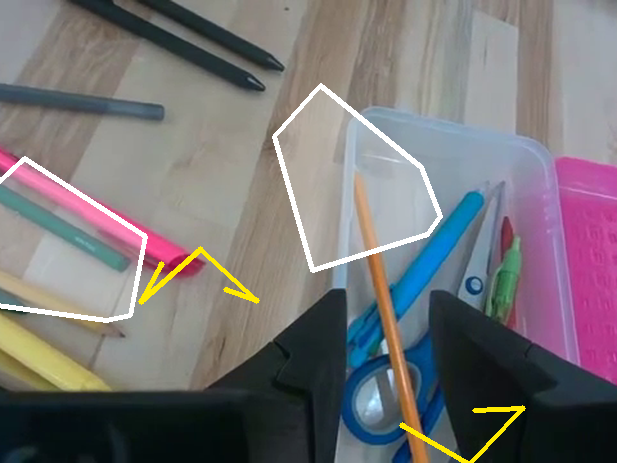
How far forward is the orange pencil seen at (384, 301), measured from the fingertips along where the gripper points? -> 97 millimetres
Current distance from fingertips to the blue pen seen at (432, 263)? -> 135 millimetres
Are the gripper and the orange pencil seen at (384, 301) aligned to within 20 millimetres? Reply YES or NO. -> NO
